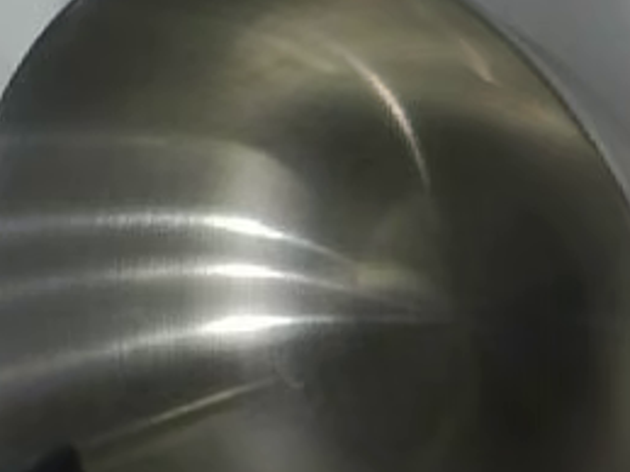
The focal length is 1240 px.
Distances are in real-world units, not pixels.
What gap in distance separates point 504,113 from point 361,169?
4.4cm

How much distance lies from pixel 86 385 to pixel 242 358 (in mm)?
40

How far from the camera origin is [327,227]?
32.9 cm

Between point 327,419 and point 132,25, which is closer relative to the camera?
point 132,25

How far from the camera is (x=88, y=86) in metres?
0.296

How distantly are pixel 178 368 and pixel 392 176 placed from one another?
2.96 inches

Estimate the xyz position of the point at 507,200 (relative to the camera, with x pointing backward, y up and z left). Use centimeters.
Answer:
(-30.0, 0.9, -4.6)

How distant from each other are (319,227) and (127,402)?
65mm

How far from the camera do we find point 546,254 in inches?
11.65

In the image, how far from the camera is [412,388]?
32.1 cm

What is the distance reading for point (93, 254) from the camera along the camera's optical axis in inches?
12.63

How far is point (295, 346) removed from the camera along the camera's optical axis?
33.8 centimetres

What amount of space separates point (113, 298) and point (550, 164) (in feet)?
0.378

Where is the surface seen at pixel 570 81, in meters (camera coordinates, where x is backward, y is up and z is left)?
(-0.295, 0.037, -0.061)

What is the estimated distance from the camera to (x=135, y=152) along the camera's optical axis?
31.4 centimetres

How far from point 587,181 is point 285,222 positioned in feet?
0.281

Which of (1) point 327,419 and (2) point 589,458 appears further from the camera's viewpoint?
(1) point 327,419

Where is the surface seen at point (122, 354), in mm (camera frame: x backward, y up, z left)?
(-328, -30, 48)

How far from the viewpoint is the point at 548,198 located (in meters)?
0.294

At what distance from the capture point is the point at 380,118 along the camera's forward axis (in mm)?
314
